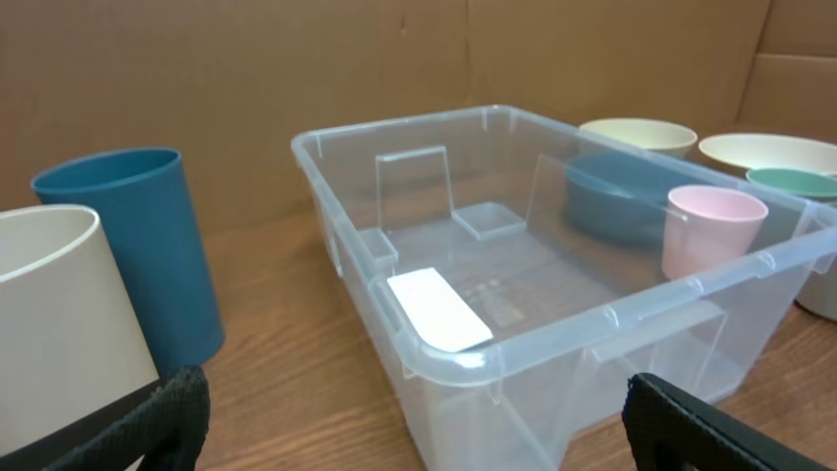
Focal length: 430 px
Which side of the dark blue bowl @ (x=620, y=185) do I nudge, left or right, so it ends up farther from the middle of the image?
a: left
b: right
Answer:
a
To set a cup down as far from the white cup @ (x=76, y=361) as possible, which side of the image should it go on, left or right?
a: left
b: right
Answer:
b
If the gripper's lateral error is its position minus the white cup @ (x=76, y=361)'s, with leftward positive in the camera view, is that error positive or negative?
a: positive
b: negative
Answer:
b
